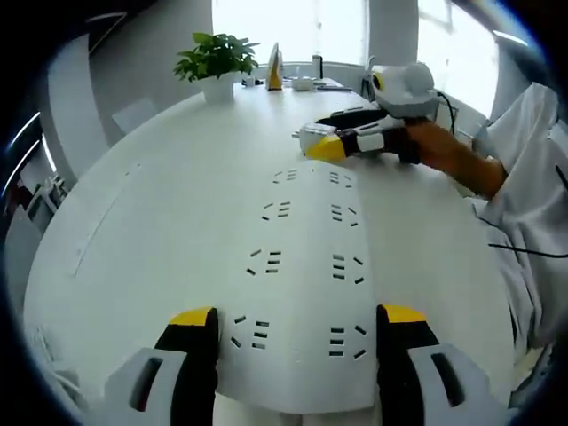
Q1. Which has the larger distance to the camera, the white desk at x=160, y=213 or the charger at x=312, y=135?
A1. charger

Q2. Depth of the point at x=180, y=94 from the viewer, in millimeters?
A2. 1020

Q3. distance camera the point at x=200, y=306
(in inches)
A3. 4.7

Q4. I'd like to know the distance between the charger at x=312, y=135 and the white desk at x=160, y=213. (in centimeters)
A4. 22.1

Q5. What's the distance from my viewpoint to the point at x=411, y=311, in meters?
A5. 0.083

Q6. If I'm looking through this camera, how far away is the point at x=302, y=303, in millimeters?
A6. 88

